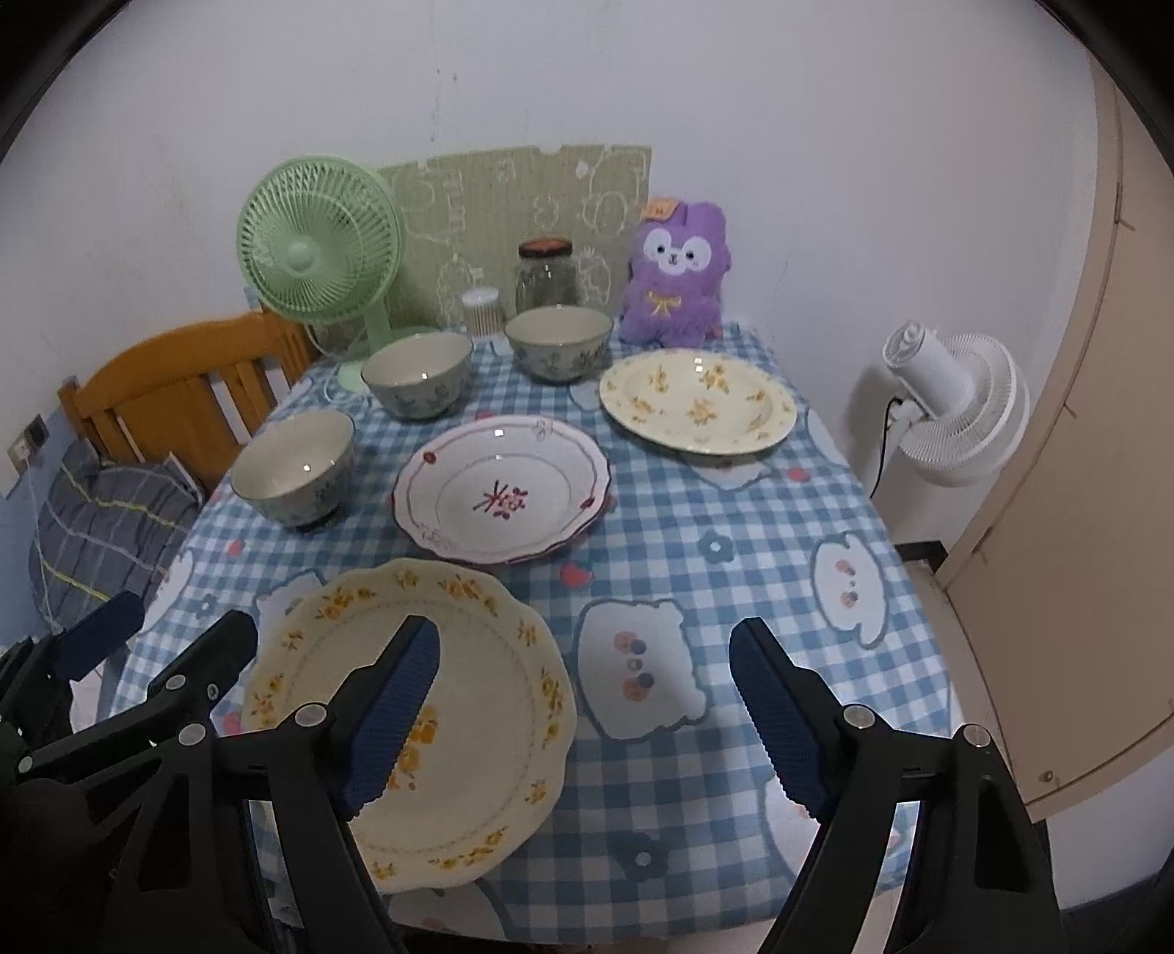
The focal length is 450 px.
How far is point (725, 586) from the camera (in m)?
0.317
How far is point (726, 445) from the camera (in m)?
0.381
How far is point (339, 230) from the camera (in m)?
0.351
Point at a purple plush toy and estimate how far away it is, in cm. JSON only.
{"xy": [679, 253], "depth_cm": 51.4}
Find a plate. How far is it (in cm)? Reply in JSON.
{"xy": [507, 488], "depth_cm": 38.8}
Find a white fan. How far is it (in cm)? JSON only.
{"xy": [952, 392], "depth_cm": 51.9}
